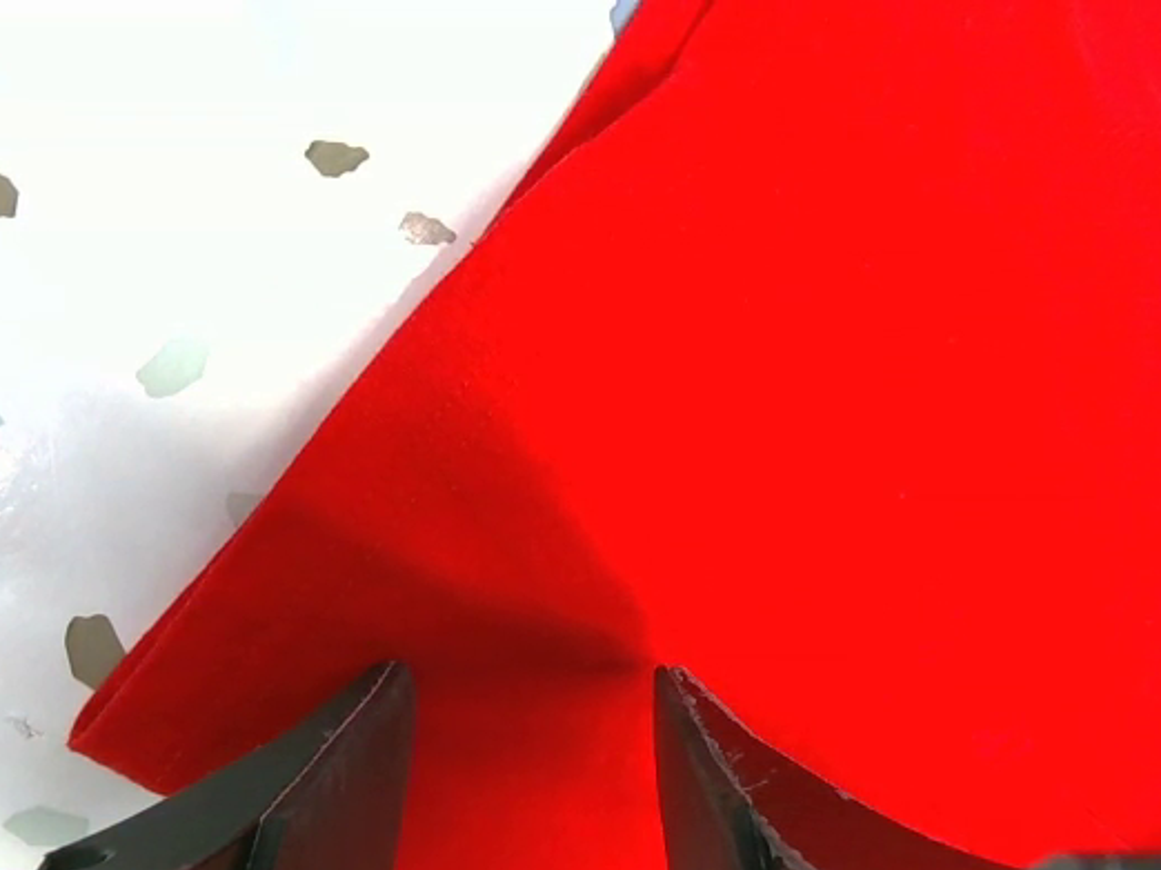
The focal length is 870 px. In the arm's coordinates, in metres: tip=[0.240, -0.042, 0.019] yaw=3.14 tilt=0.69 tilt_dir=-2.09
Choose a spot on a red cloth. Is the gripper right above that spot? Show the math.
Red cloth: pixel (846, 377)
Going straight down, the gripper lands at: (510, 663)
Gap right in the image ≈ 0.071 m
Gap up in the image ≈ 0.049 m
Image right, in the arm's axes = (cos(yaw), sin(yaw)) = (cos(3.14), sin(3.14)) = (-1.000, 0.002)
Image up, in the arm's axes = (-sin(yaw), cos(yaw)) = (-0.002, -1.000)
Move = gap right × image right + gap up × image up = 0.071 × (-1.000, 0.002) + 0.049 × (-0.002, -1.000) = (-0.071, -0.049) m
Target = tip + move = (0.240, -0.042) + (-0.071, -0.049) = (0.169, -0.091) m
Length of the move = √((-0.071)² + (-0.049)²) = 0.086 m
Lined up (within 0.02 m)? 0.086 ≥ 0.02, so no
